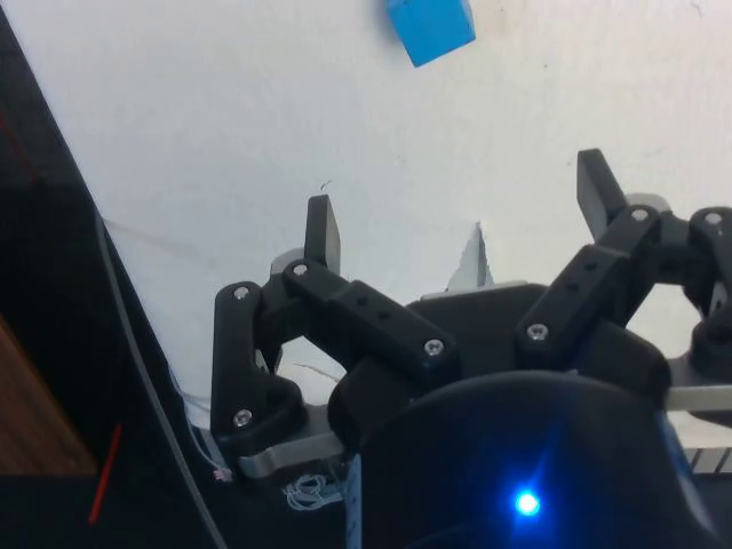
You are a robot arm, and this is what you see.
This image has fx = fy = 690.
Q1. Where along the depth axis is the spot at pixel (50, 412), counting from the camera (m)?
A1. 0.986 metres.

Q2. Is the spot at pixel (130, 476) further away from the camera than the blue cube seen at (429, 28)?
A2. Yes.

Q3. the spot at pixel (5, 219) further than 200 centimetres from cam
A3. No.

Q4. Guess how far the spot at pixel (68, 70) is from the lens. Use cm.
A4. 58.7 centimetres.

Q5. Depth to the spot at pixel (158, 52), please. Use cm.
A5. 57.1 centimetres.

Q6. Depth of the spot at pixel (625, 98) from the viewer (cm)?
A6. 58.9 centimetres.

